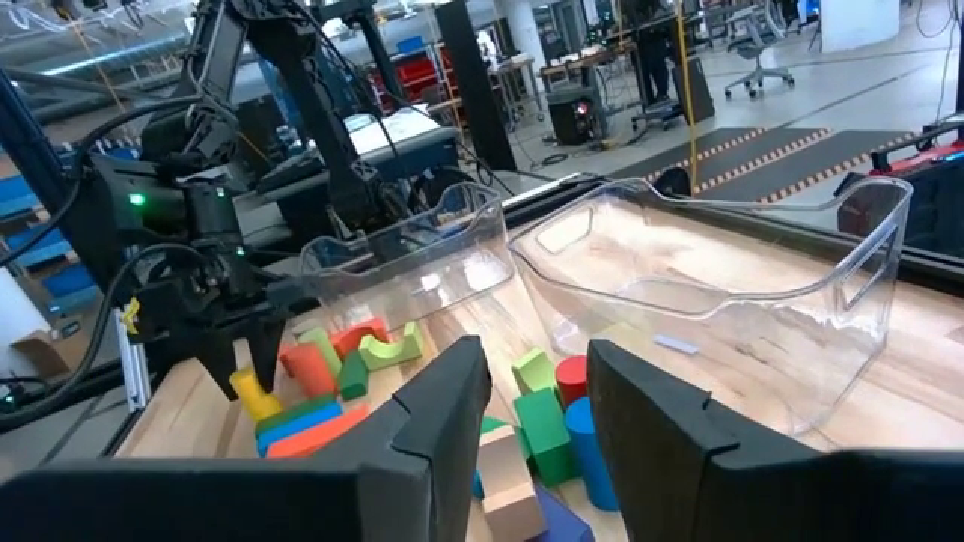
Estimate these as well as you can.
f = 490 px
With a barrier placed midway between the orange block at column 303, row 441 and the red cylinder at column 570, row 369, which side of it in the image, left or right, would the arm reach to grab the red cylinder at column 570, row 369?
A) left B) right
B) right
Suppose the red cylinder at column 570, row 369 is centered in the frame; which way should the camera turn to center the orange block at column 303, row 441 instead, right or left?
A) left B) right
A) left
